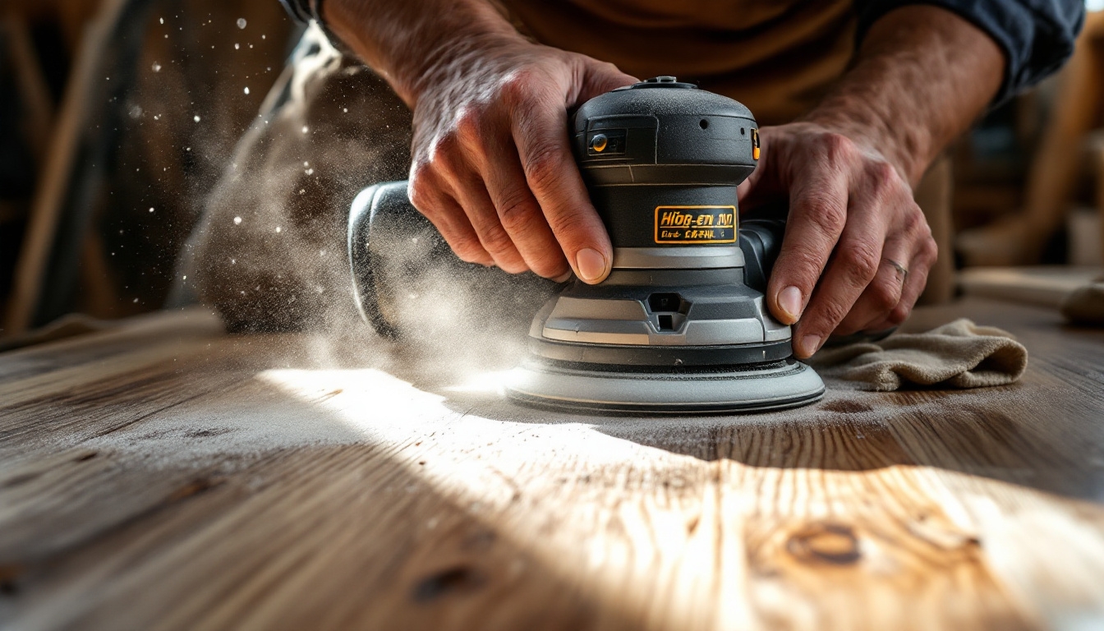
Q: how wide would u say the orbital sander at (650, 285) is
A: 5.2 inches.
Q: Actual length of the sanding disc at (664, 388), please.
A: 5.1 inches.
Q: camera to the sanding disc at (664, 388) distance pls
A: 21.0 inches.
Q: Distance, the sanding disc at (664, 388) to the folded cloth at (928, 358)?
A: 5.7 inches.
